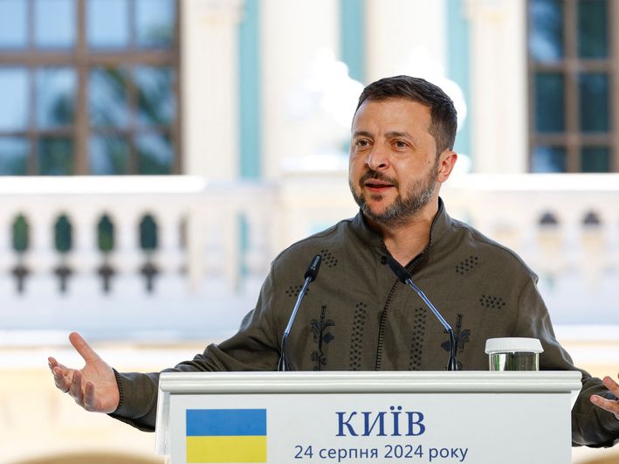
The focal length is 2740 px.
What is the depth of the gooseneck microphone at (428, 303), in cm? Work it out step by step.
Edge pixels: (390, 255), (457, 370)
True size parallel to the image plane ~ 27.2 cm
Apparent size = sqrt((457 - 390)**2 + (370 - 255)**2) = 133 px
Distance from the camera = focal length * true size / apparent size = 2740 * 27.2 / 133 = 560.4 cm
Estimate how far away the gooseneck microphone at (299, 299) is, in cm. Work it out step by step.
Edge pixels: (316, 254), (279, 371)
True size parallel to the image plane ~ 25.7 cm
Apparent size = sqrt((316 - 279)**2 + (371 - 254)**2) = 123 px
Distance from the camera = focal length * true size / apparent size = 2740 * 25.7 / 123 = 572.5 cm
